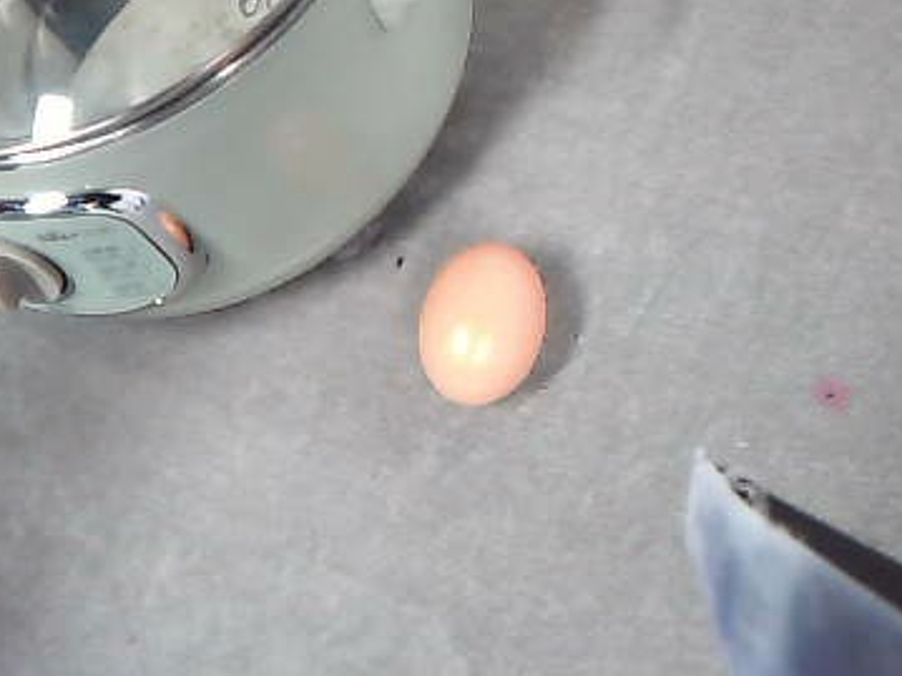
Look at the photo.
Prompt: Moving the pot at <332, 149> horizontally to reach the egg: right or left?
[A] left
[B] right
Response: [B]

Prompt: To put the egg at the pot at <332, 149>, which way in the frame must it move? Pick up or down.
[A] up
[B] down
Response: [A]

